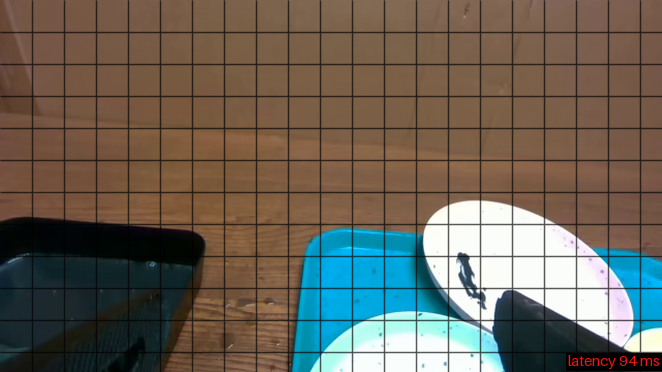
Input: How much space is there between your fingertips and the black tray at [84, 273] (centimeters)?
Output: 29.9
